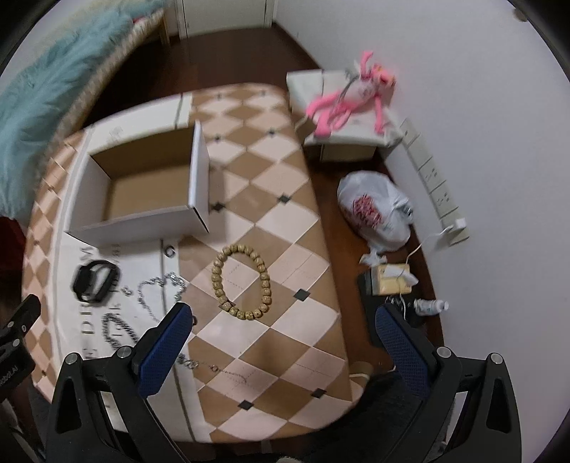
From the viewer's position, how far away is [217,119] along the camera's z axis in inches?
12.44

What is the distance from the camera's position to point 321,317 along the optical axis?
9.38 inches

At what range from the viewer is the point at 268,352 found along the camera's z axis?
221 mm

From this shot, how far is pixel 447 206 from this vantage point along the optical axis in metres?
0.53

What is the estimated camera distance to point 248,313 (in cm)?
22.6

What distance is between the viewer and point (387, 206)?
0.61m

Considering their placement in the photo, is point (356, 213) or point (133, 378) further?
point (356, 213)

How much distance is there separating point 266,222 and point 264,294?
0.09 m

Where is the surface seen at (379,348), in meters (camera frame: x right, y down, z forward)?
(0.334, 0.368, 0.648)

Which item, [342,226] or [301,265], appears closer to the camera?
[301,265]

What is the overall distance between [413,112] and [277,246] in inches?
26.96

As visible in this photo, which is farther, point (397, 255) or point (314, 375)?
point (397, 255)

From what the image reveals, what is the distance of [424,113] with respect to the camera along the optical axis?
49.8 cm

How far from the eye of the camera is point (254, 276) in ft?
0.81

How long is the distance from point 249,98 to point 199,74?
45.78 inches

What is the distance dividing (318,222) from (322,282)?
0.254 ft

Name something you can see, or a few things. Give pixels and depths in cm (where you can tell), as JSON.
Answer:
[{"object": "black wristband", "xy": [94, 281]}, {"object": "pink plush toy", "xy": [349, 96], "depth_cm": 65.2}, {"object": "power strip", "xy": [435, 185], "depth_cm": 56.3}, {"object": "open white cardboard box", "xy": [143, 228], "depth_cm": 20.7}, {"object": "checked tablecloth", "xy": [285, 220], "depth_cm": 27.0}, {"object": "thick silver chain", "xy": [119, 331]}]

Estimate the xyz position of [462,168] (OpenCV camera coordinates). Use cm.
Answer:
(50.3, -20.7, 43.6)
